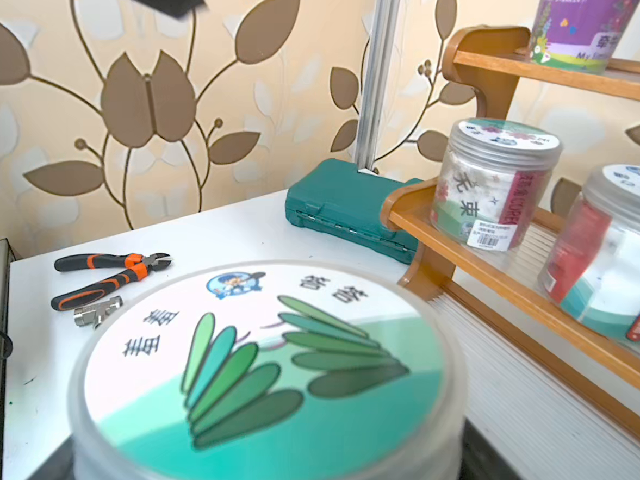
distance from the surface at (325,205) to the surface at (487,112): 10.4 inches.
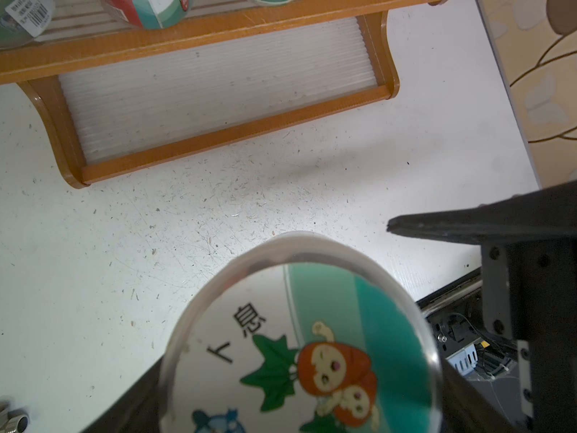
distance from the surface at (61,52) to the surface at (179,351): 10.0 inches.
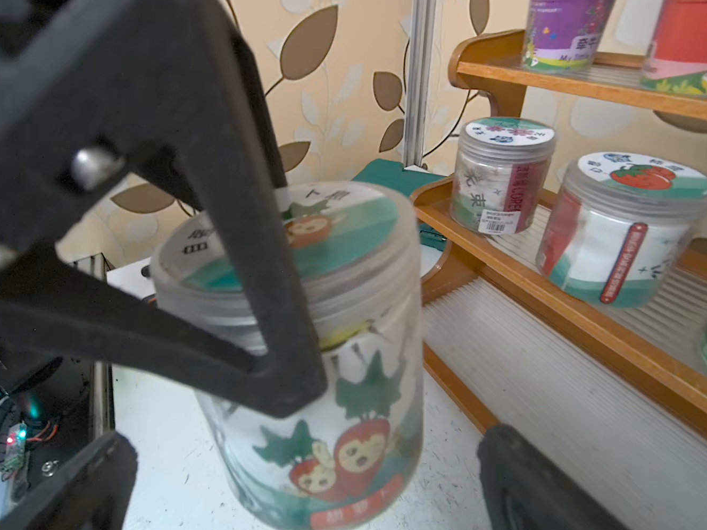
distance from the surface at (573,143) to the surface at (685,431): 15.2 inches.
